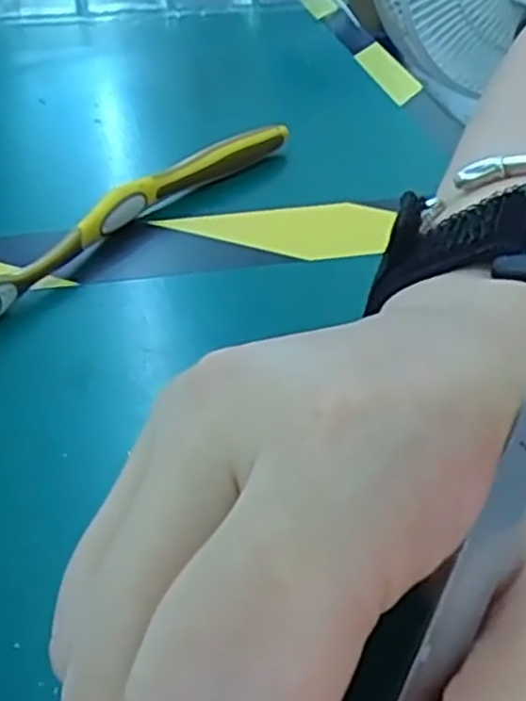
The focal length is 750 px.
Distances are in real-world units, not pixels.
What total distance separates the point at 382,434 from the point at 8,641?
103mm

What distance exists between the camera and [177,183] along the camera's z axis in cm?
29.8

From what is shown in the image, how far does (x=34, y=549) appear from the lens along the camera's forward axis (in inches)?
6.71

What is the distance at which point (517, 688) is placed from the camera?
9.4 centimetres

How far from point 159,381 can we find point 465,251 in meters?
0.10

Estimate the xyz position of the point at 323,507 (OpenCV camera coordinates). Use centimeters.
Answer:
(0.7, 1.8, 8.6)

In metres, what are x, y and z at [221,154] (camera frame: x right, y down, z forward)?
(-0.017, -0.079, 0.311)

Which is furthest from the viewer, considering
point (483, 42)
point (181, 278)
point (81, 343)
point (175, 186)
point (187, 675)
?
point (483, 42)

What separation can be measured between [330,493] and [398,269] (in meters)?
0.10

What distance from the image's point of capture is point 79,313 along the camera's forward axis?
247mm

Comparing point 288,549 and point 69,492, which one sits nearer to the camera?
point 288,549

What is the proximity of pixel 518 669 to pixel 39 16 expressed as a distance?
51.9 cm

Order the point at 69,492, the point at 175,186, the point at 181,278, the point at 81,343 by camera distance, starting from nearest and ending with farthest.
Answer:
1. the point at 69,492
2. the point at 81,343
3. the point at 181,278
4. the point at 175,186

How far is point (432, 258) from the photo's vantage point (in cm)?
16.9

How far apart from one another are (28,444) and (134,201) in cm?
11.8

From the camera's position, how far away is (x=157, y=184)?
0.29 m

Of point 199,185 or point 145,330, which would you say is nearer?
point 145,330

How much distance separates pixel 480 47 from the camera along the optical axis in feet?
2.33

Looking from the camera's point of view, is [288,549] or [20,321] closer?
[288,549]

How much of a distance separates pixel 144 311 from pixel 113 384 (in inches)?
1.46

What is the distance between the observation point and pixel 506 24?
70.8cm

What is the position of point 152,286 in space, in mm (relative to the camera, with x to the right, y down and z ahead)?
(-38, -21, 256)

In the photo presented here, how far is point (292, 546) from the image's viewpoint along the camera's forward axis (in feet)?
0.28
